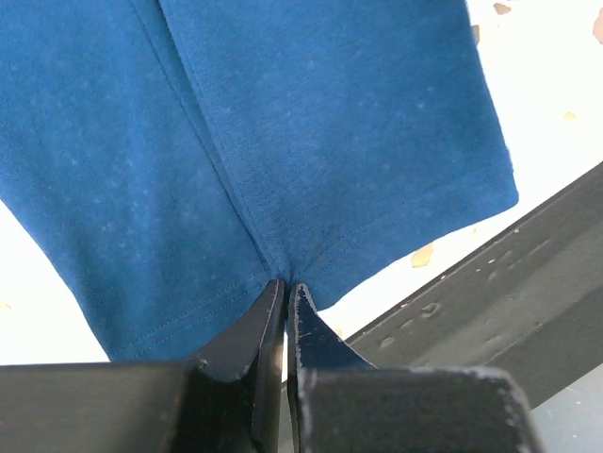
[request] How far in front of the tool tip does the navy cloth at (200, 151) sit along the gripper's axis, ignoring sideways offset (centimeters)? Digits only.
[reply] 5.3
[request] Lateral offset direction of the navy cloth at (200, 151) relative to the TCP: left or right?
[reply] left
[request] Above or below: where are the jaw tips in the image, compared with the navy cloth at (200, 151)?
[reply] below
